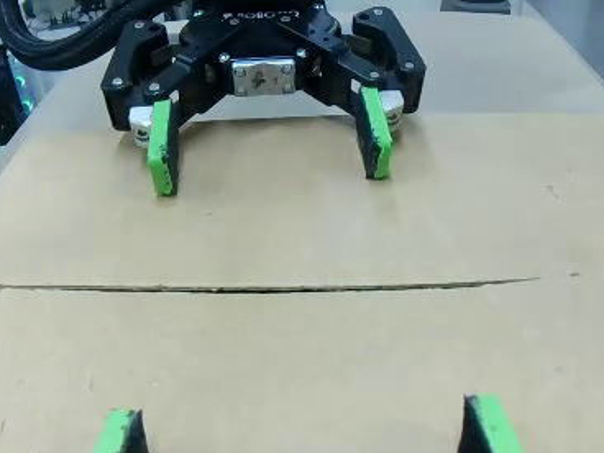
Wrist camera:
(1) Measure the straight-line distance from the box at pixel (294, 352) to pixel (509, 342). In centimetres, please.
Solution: 6.4 cm
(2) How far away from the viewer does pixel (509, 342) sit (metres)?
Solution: 0.168 m
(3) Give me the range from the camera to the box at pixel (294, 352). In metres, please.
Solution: 0.168 m
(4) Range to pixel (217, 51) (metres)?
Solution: 0.283 m
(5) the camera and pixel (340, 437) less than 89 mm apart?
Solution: no
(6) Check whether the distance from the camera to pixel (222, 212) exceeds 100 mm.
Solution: yes
